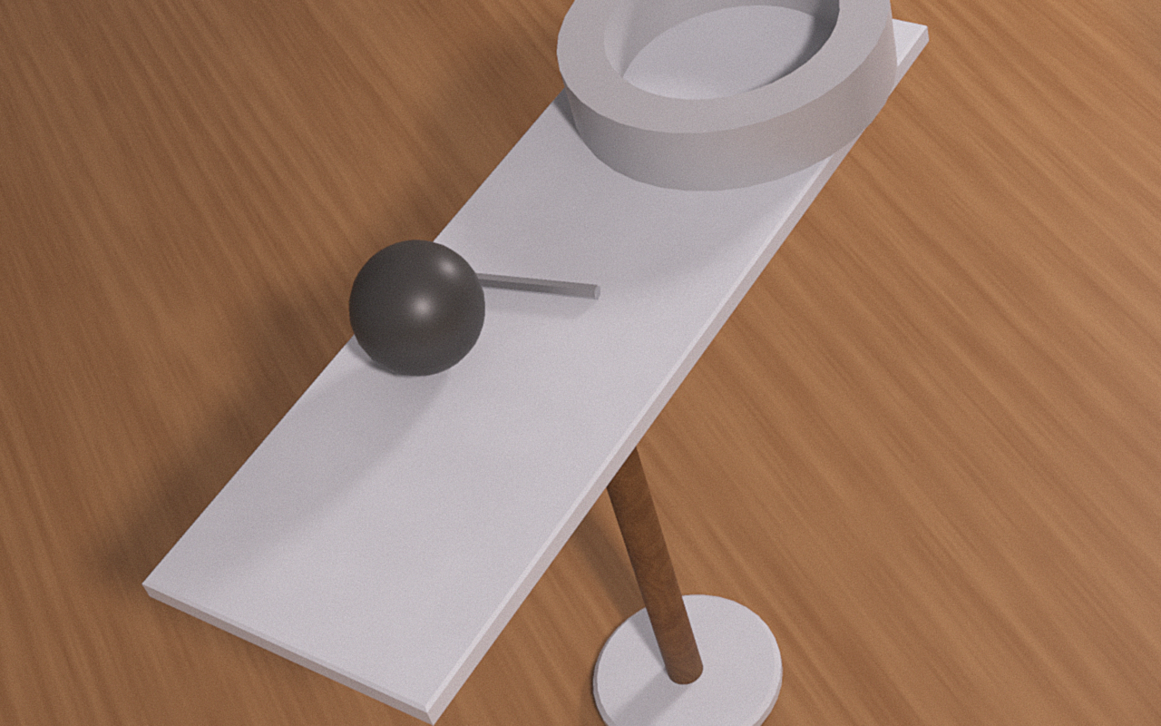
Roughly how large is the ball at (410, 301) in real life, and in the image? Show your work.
Real span ≈ 3.9 cm
Endpoints: (368, 259), (464, 356)
Apparent span = √((464 - 368)² + (356 - 259)²) = 136 px
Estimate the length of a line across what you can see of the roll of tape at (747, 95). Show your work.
Real span ≈ 10.0 cm
Endpoints: (567, 95), (888, 95)
Apparent span = 888 - 567 = 321 px
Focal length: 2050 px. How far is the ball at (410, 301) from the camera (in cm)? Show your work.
Distance from the camera = focal length · real span / apparent span = 2050 · 3.9 / 136 = 58.8 cm
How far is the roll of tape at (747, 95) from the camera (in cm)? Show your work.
Distance from the camera = focal length · real span / apparent span = 2050 · 10.0 / 321 = 63.9 cm
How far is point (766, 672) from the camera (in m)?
0.759
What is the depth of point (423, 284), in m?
0.578
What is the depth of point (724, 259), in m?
0.612
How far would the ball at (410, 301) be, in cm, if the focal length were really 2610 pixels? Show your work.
Distance from the camera = focal length · real span / apparent span = 2610 · 3.9 / 136 = 74.8 cm
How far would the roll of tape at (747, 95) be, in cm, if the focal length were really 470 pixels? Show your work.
Distance from the camera = focal length · real span / apparent span = 470 · 10.0 / 321 = 14.6 cm
